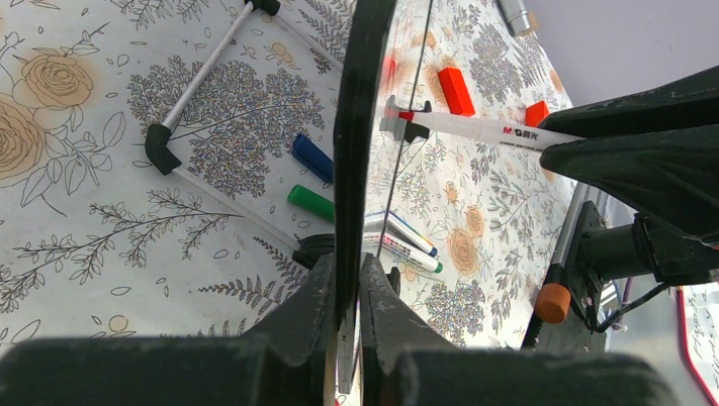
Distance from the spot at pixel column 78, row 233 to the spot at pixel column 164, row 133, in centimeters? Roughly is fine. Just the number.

6

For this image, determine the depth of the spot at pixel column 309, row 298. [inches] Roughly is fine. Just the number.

4

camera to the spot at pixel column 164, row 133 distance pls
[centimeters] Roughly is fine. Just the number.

22

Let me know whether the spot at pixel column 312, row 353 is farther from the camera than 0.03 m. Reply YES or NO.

YES

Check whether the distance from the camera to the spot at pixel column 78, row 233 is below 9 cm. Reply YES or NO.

NO

